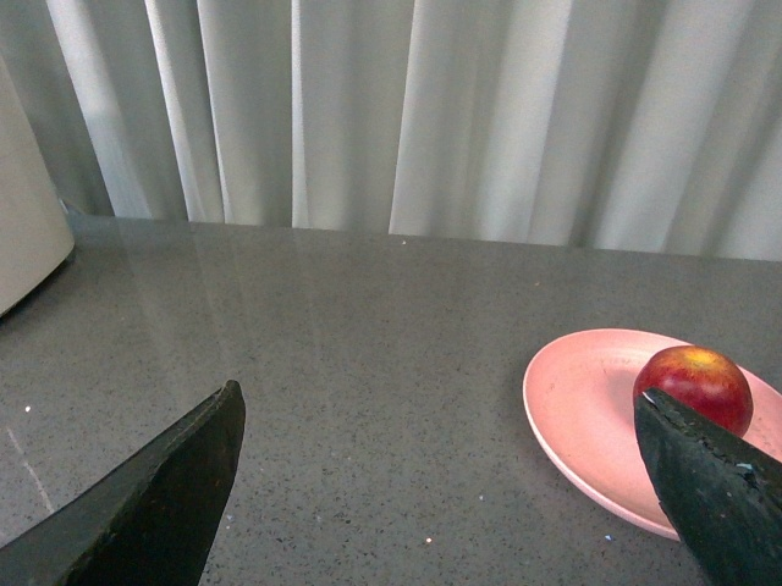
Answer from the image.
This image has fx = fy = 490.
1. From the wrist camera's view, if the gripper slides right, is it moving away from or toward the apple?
Toward.
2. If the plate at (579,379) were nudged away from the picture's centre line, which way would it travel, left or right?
Right.
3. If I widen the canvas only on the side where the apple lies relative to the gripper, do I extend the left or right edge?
Right.
